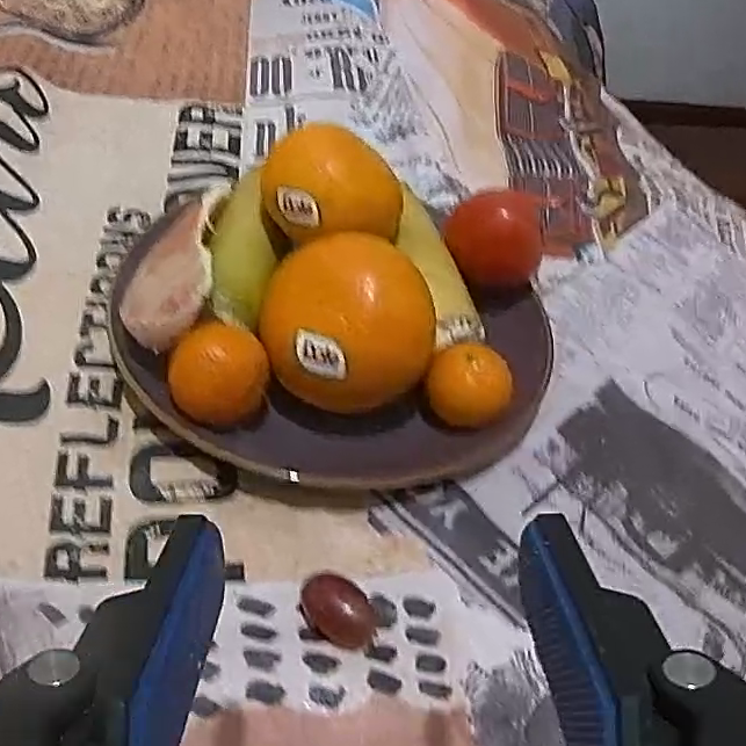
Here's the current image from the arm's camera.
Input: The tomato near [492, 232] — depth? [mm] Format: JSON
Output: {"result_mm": 315}
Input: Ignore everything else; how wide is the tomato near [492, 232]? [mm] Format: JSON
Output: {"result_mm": 45}
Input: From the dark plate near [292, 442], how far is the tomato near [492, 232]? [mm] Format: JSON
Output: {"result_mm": 131}
